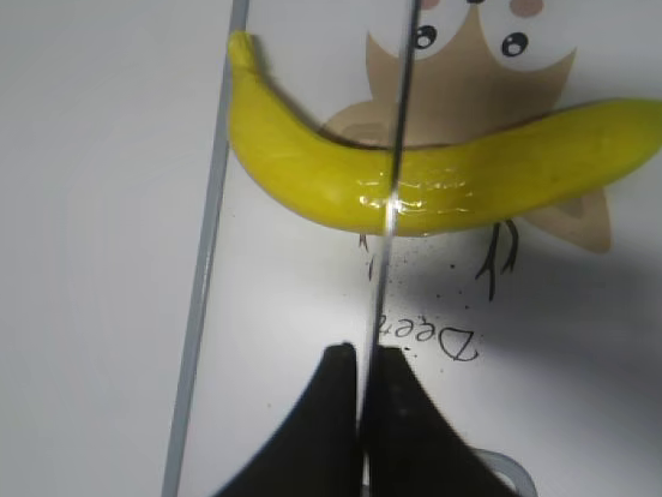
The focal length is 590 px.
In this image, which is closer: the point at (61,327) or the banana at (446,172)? banana at (446,172)
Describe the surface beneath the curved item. It is a pale, smooth surface printed with a cartoon animal and a word.
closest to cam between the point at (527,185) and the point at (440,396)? point at (527,185)
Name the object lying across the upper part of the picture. A yellow banana, possibly a toy
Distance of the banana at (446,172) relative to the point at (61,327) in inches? 7.9
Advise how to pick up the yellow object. Grip it gently around the middle, with one finger on each of its long sides.
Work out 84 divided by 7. 12
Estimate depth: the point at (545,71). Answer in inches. 9.3
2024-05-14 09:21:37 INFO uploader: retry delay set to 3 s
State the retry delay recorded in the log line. 3 s
